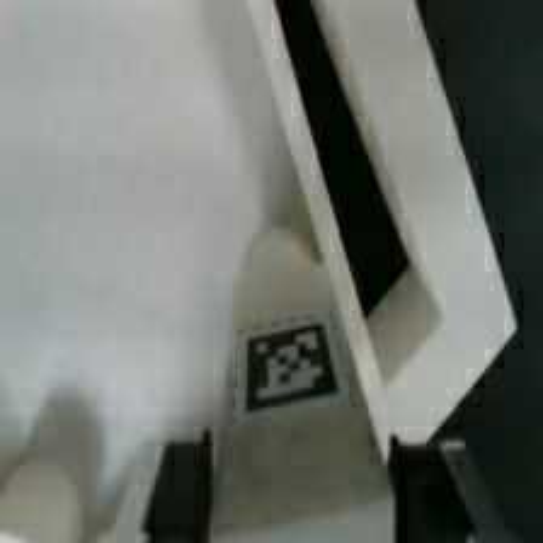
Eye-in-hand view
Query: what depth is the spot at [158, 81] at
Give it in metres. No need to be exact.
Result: 0.13 metres
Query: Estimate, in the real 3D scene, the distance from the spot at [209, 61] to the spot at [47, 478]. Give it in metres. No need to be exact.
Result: 0.12 metres
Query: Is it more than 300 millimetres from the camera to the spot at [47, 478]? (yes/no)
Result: no
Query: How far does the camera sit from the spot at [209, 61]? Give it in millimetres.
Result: 133 millimetres
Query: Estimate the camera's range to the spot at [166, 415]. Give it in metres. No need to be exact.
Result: 0.16 metres
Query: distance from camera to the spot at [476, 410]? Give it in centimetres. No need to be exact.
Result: 17 centimetres
